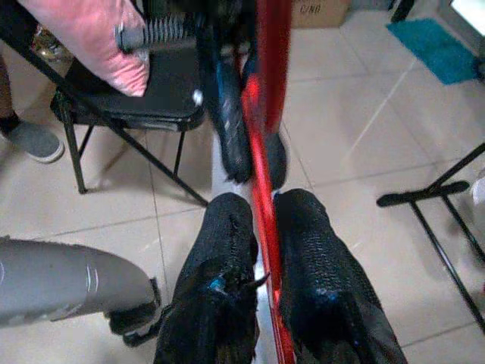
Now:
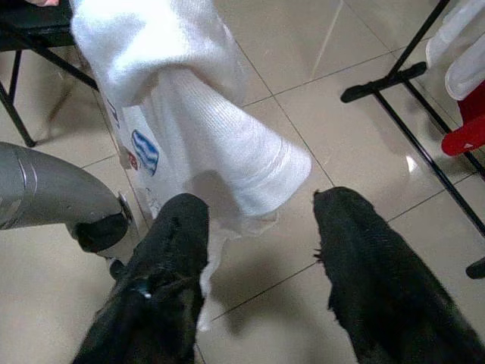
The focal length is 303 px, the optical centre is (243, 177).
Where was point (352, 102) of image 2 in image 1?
[387, 208]
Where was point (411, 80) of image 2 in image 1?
[449, 196]
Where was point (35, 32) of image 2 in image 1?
[118, 117]
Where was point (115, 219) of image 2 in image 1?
[147, 308]
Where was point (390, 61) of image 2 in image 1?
[431, 173]
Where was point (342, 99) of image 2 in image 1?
[377, 203]
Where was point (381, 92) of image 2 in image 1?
[418, 203]
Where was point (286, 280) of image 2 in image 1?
out of view
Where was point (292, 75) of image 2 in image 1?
[332, 170]
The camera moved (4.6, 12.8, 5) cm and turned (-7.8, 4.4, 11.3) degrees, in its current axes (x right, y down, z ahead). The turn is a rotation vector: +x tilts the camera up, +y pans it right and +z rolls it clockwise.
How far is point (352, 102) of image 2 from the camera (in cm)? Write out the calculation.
In image 1: (387, 208)
Lens distortion: small
Corrected for the turn = (387, 208) rotated by (7.8, -4.4, -11.3) degrees = (359, 141)
Parallax in y = 141 - 102 = 39 px
Pixels from centre = 141 - 177 = -36 px
Depth = (focal length * move down - pixels from centre * move ahead) / parallax = (303 * 12.8 - (-36) * 5) / 39 = (3878.4 - (-180)) / 39 = 4058.4 / 39 = 104.1 cm
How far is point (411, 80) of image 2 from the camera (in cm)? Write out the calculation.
In image 1: (449, 196)
Lens distortion: small
Corrected for the turn = (449, 196) rotated by (7.8, -4.4, -11.3) degrees = (414, 118)
Parallax in y = 118 - 80 = 38 px
Pixels from centre = 118 - 177 = -59 px
Depth = (focal length * move down - pixels from centre * move ahead) / parallax = (303 * 12.8 - (-59) * 5) / 38 = (3878.4 - (-295)) / 38 = 4173.4 / 38 = 109.8 cm
